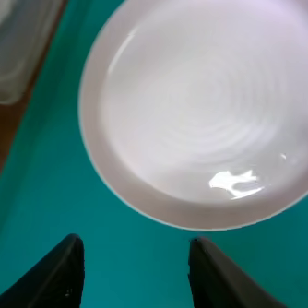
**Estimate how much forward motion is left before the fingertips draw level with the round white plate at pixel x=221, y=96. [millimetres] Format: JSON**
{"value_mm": 133}

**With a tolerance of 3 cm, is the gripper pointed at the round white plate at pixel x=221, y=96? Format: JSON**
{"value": false}

